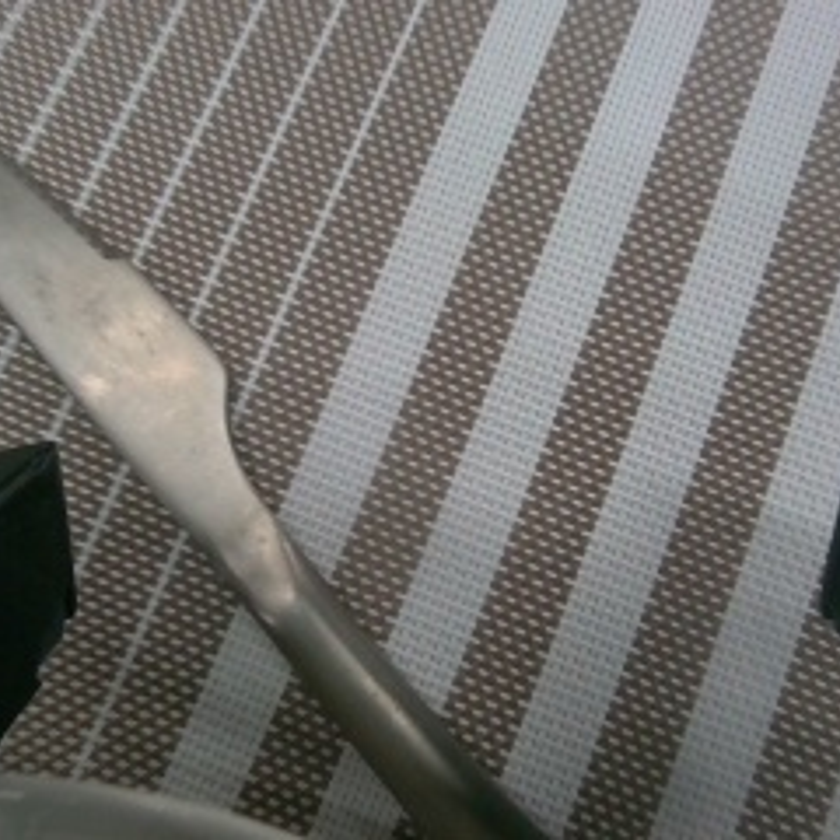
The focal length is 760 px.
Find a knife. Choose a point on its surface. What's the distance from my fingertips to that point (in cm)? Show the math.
Where the fingertips would meet: at (433, 463), depth ~ 11.2 cm
Knife: at (134, 362), depth ~ 12.1 cm
Ahead = object depth - fingertip depth = 12.1 - 11.2 = 0.9 cm
Right of the fingertips ~ -4.7 cm
Down from the fingertips ~ -1.6 cm
Straight-line distance = sqrt(ahead**2 + right**2 + down**2) = sqrt(0.9**2 + (-4.7)**2 + (-1.6)**2) = 5.0 cm
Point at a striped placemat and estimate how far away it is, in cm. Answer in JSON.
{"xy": [589, 253], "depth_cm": 12.2}
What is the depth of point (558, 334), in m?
0.120
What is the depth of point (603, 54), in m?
0.128
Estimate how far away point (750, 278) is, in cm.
12.1
